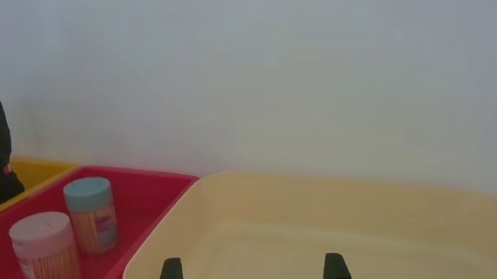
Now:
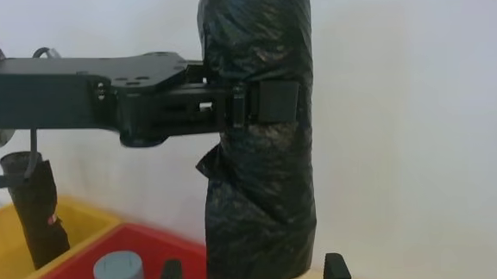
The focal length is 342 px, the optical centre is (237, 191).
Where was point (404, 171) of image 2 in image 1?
[325, 65]
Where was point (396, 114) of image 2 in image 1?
[312, 16]
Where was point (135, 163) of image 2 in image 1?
[89, 104]
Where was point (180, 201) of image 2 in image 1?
[137, 135]
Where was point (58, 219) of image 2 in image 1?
[12, 171]
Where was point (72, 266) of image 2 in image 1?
[39, 198]
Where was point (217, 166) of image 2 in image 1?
moved
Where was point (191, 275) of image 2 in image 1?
[156, 202]
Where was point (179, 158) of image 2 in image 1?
[131, 91]
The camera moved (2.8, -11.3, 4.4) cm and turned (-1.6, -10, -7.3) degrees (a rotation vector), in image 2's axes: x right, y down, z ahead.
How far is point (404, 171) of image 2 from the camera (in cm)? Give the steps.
Same point in image 1: (325, 65)
Lens distortion: small
With the camera's turn undone = (325, 65) rotated by (1.6, 10, 7.3) degrees = (411, 62)
Shift in y = 62 − 171 = -109 px
Pixels from centre = 62 − 191 = -129 px
Depth = (focal length × move down − pixels from centre × move ahead) / shift = (342 × (-11.3) − (-129) × 4.4) / (-109) = (-3864.6 − (-567.6)) / (-109) = -3297 / (-109) = 30.2 cm
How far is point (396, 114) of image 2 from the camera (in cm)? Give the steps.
Same point in image 1: (312, 16)
Lens distortion: small
With the camera's turn undone = (312, 16) rotated by (1.6, 10, 7.3) degrees = (404, 8)
Shift in y = 8 − 114 = -106 px
Pixels from centre = 8 − 191 = -183 px
Depth = (focal length × move down − pixels from centre × move ahead) / shift = (342 × (-11.3) − (-183) × 4.4) / (-106) = (-3864.6 − (-805.2)) / (-106) = -3059.4 / (-106) = 28.9 cm
